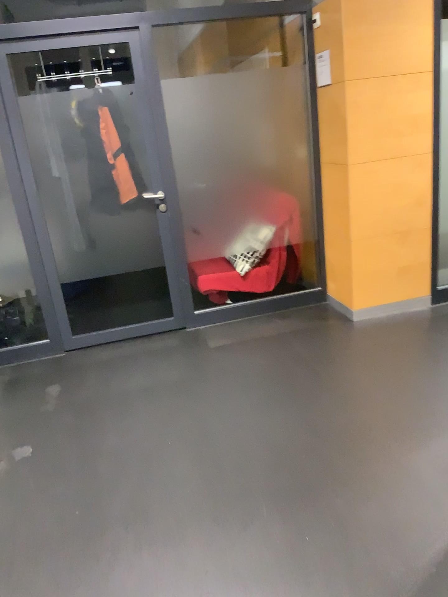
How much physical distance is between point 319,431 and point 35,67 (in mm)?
2755

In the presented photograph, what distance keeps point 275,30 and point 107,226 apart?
2127mm

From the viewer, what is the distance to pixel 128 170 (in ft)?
11.2

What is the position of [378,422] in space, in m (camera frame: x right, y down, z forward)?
(0.73, 0.61, 2.35)

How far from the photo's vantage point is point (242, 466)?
7.12 ft

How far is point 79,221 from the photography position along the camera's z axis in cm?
342

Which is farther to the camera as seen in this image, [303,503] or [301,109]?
[301,109]

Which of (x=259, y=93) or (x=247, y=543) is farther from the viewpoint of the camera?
(x=259, y=93)

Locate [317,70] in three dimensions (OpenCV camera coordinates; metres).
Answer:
(0.64, -1.50, 3.36)

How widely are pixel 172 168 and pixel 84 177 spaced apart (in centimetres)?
60

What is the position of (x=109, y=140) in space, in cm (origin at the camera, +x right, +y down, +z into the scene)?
(-75, -101, 331)

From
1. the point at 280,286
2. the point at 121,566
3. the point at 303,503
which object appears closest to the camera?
the point at 121,566

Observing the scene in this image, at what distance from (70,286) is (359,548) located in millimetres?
2697

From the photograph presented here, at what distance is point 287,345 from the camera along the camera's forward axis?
3.28 meters

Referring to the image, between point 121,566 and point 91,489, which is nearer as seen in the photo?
point 121,566

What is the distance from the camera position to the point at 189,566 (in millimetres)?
1696

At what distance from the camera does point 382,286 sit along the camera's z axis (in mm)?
3520

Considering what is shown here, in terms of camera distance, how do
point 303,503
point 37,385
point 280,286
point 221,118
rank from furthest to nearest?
point 280,286 → point 221,118 → point 37,385 → point 303,503

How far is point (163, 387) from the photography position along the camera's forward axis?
2.95 meters

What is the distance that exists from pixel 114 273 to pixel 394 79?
7.37 ft

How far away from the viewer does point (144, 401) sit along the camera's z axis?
282 centimetres

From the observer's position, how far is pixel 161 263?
3.67m

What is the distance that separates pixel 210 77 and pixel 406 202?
1573mm
